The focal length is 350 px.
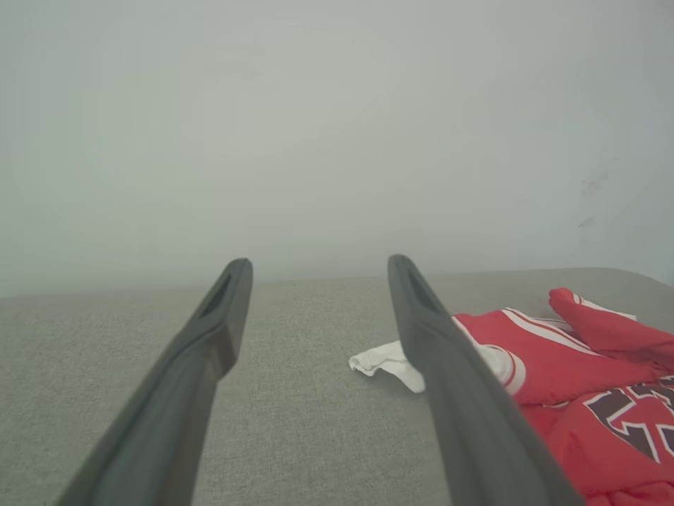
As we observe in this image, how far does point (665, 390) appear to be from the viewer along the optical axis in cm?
26.0

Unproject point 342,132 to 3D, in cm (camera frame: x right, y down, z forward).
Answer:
(1.0, -19.2, 54.3)

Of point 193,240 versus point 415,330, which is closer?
point 415,330

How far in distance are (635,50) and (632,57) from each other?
1.2cm

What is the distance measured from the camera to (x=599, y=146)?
0.688 m

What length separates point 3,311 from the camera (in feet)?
1.153

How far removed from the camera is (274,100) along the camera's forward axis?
49.9cm

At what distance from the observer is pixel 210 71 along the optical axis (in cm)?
46.3

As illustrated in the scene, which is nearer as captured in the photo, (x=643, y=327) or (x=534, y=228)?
(x=643, y=327)

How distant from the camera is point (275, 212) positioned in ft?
1.866

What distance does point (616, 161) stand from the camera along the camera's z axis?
0.717m

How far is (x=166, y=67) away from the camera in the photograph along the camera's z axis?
0.448 m

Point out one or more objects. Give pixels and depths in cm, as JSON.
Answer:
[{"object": "wall", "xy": [310, 106], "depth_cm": 51.5}]

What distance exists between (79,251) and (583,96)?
0.919 m

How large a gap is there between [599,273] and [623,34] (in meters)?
0.450

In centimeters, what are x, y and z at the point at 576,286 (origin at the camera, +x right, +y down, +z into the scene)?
(35.5, 5.0, 50.4)

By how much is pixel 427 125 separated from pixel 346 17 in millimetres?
209
